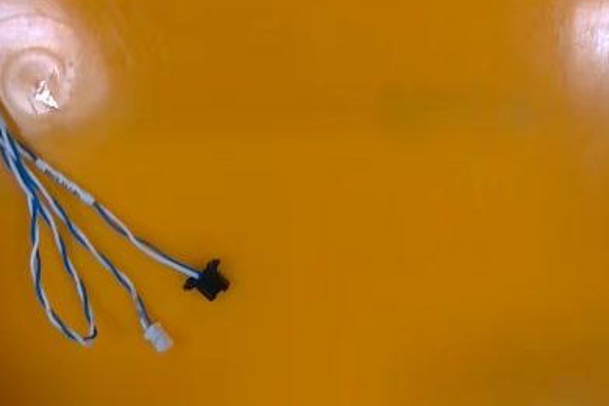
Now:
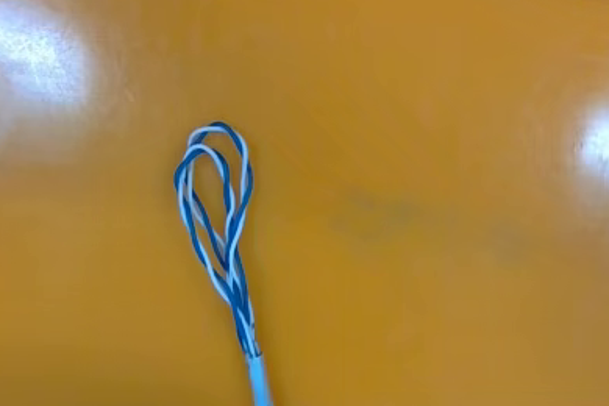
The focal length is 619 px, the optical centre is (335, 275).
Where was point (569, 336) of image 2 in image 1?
[585, 179]
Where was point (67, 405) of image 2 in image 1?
[188, 307]
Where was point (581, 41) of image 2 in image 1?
out of view
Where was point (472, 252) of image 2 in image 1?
[495, 122]
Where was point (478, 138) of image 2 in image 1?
[485, 25]
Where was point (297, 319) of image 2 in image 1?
[361, 203]
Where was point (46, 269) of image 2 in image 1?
[153, 198]
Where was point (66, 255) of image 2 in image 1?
[167, 183]
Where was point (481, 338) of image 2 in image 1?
[513, 193]
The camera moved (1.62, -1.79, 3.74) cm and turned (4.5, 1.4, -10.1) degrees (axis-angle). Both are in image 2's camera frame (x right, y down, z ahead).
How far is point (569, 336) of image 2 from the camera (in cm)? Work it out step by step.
Same point in image 1: (585, 179)
Lens distortion: small
Corrected for the turn = (585, 179) rotated by (-4.5, -1.4, 10.1) degrees = (575, 272)
Shift in y = 272 - 336 = -64 px
Pixels from centre = 272 - 275 = -3 px
Depth = (focal length * move down - pixels from centre * move ahead) / shift = (619 * (-1.79) - (-3) * 3.74) / (-64) = (-1108.01 - (-11.22)) / (-64) = -1096.79 / (-64) = 17.1 cm
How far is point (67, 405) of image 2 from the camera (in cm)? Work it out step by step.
Same point in image 1: (188, 307)
Lens distortion: small
Corrected for the turn = (188, 307) rotated by (-4.5, -1.4, 10.1) degrees = (163, 328)
Shift in x = 163 - 67 = 96 px
Pixels from centre = 163 - 335 = -172 px
Depth = (focal length * move right - pixels from centre * move ahead) / shift = (619 * 1.62 - (-172) * 3.74) / 96 = (1002.78 - (-643.28)) / 96 = 1646.06 / 96 = 17.1 cm
